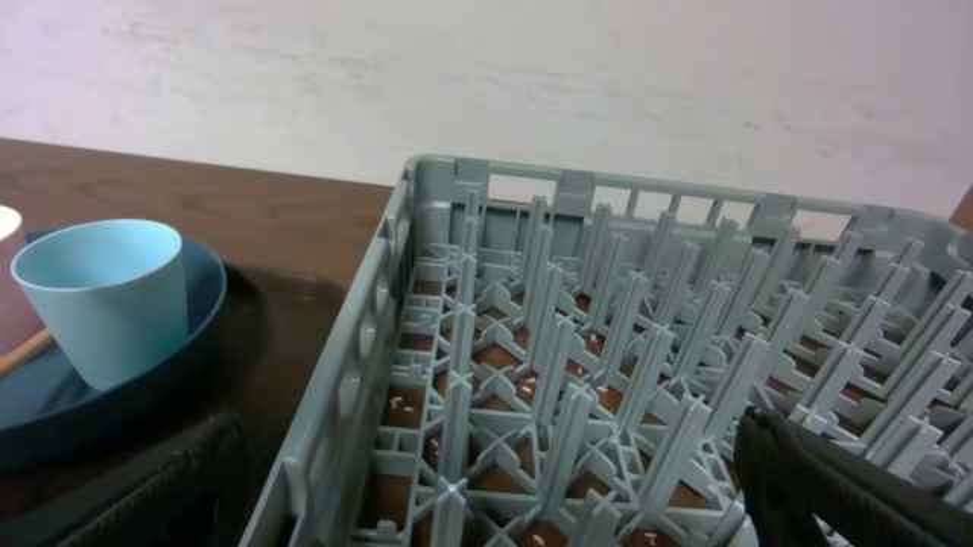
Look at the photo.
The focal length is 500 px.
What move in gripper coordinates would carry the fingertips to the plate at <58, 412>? Left 0.193 m, down 0.080 m and forward 0.102 m
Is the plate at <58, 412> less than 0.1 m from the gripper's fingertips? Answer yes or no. No
